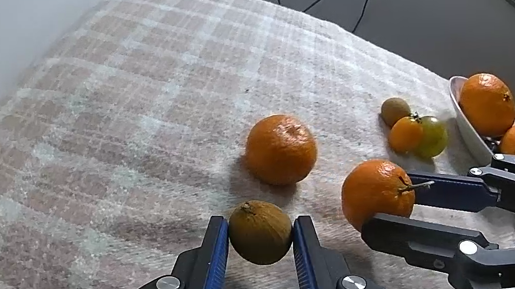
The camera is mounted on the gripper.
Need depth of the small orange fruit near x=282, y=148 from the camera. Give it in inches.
6.2 in
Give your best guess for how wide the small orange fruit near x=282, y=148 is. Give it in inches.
1.5 in
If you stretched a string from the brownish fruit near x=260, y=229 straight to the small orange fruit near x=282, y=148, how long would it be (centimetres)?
5.4 cm
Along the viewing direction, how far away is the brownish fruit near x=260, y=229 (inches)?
4.5 in
